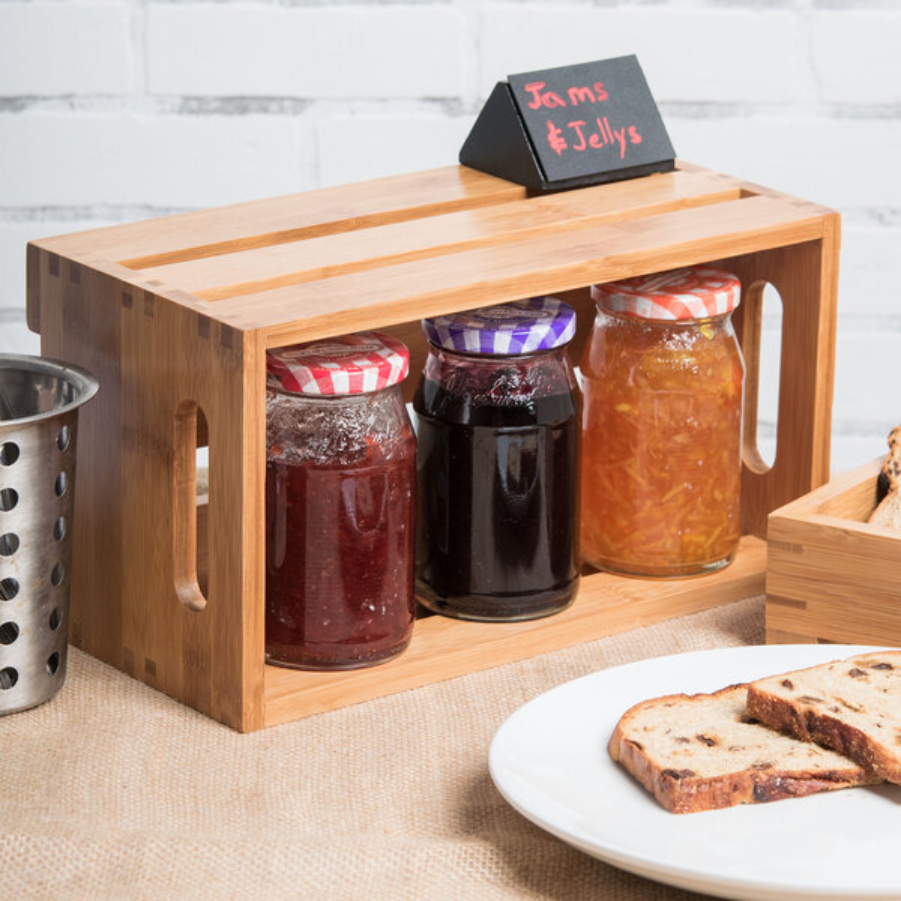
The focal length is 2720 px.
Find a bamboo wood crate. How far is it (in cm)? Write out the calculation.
Location: (371, 278)
Endpoints: (83, 482), (834, 260)
Size in the image = √((834 − 83)² + (482 − 260)²) = 783 px
True size ≈ 33.7 cm
Depth = focal length × true size / size in the image = 2720 × 33.7 / 783 = 117.1 cm
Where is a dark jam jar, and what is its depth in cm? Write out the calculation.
Location: (338, 503)
Endpoints: (335, 668), (341, 338)
Size in the image = √((341 − 335)² + (668 − 338)²) = 330 px
True size ≈ 13.8 cm
Depth = focal length × true size / size in the image = 2720 × 13.8 / 330 = 113.7 cm
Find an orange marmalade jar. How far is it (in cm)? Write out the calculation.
Location: (662, 427)
Endpoints: (653, 574), (674, 271)
Size in the image = √((674 − 653)² + (574 − 271)²) = 304 px
True size ≈ 13.9 cm
Depth = focal length × true size / size in the image = 2720 × 13.9 / 304 = 124.4 cm
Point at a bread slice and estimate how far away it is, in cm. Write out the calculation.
Location: (720, 754)
Endpoints: (611, 736), (873, 781)
Size in the image = √((873 − 611)² + (781 − 736)²) = 266 px
True size ≈ 10.1 cm
Depth = focal length × true size / size in the image = 2720 × 10.1 / 266 = 103.3 cm
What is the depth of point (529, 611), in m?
1.217
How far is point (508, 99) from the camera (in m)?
1.314
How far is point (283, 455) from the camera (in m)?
1.126
